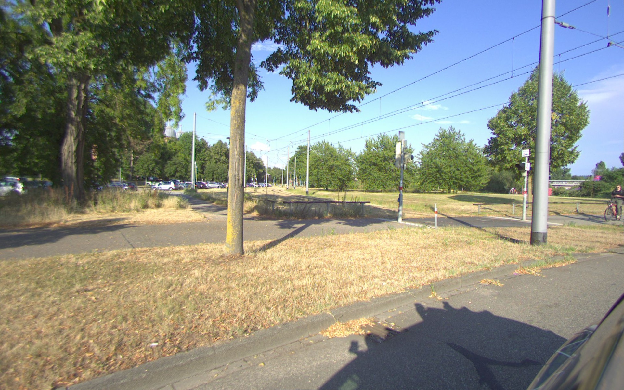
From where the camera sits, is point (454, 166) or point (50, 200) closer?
point (50, 200)

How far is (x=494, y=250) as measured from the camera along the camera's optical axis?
7.16m

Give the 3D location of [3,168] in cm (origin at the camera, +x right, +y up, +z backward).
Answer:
(-1712, 121, -1816)

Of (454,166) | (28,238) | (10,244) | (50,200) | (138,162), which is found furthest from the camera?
(138,162)

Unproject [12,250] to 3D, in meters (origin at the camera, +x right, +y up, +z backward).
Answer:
(-5.60, -1.08, -6.11)

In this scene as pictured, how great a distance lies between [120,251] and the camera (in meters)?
6.30

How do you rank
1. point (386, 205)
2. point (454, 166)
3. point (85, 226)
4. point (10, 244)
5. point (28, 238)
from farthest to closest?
point (454, 166)
point (386, 205)
point (85, 226)
point (28, 238)
point (10, 244)

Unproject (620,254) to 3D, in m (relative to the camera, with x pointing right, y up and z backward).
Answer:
(7.43, -1.44, -7.66)

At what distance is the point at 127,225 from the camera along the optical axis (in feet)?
30.3

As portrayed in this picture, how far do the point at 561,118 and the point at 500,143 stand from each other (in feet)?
17.1

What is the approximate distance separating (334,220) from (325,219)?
40 centimetres

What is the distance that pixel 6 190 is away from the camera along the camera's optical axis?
1465 cm

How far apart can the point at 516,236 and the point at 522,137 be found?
623 inches

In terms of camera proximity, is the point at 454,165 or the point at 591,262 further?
the point at 454,165

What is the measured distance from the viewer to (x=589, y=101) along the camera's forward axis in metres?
20.7

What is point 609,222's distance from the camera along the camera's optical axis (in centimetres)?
1496

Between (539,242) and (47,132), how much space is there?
23111 mm

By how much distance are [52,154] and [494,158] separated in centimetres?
2811

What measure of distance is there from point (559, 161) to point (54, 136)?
29481 millimetres

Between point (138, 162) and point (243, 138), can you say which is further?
point (138, 162)

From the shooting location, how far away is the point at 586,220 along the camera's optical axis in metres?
16.1

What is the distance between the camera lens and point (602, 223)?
1484 cm

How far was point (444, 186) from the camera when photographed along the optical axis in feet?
155
